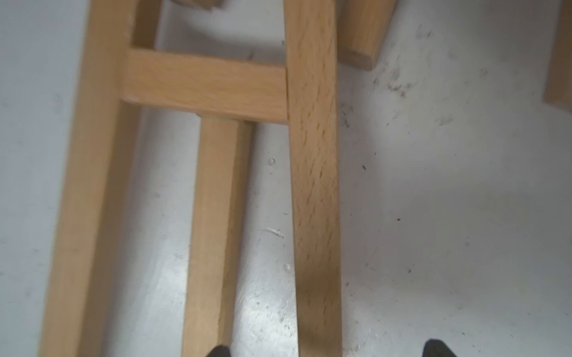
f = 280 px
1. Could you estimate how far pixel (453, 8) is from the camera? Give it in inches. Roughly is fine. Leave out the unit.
5
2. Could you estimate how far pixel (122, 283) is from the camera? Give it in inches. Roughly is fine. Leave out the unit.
6
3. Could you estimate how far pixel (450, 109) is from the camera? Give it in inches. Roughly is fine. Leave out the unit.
5
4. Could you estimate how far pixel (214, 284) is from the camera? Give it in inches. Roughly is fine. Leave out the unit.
5
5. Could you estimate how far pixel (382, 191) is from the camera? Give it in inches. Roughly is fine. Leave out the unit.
5
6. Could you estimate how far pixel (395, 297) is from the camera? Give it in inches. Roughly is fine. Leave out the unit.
5
